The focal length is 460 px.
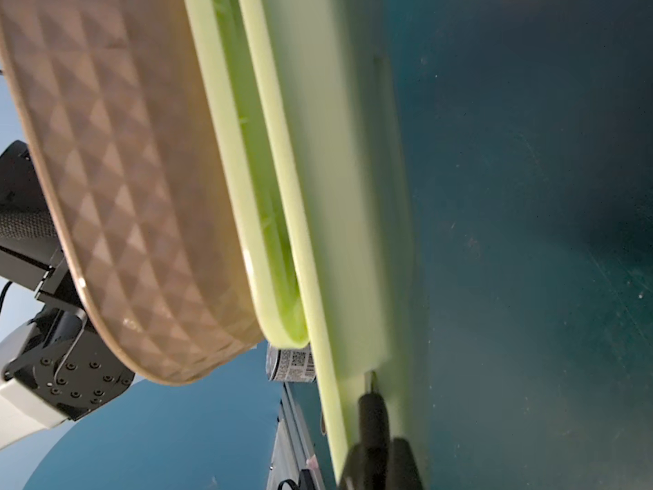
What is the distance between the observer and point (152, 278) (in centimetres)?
10.6

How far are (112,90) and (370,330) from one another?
0.228ft

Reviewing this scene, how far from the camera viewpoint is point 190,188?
10.1cm

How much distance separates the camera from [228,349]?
0.123 meters

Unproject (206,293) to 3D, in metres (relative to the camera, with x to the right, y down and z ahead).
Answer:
(-0.027, 0.010, 0.111)

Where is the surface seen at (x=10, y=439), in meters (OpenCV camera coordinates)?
(-0.215, 0.122, 0.351)

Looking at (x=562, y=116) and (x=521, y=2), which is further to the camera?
(x=521, y=2)

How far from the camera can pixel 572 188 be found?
234 mm

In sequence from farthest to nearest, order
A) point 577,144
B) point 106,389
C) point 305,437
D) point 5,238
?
point 305,437 → point 106,389 → point 5,238 → point 577,144

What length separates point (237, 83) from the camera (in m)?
0.090

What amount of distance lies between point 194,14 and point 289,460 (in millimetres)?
732

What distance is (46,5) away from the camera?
0.090 m

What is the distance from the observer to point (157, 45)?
0.092m

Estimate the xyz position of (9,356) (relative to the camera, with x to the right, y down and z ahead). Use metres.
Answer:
(-0.205, 0.066, 0.331)

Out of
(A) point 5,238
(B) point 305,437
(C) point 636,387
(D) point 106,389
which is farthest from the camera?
(B) point 305,437

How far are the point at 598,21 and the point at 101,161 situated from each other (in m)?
0.249

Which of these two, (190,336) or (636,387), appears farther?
(636,387)

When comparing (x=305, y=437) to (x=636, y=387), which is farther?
(x=305, y=437)

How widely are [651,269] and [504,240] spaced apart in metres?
0.102

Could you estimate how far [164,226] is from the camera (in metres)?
0.102

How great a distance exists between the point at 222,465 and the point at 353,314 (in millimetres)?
886

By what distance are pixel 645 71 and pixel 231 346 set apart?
21.2 cm

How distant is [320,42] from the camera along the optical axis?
0.282 ft
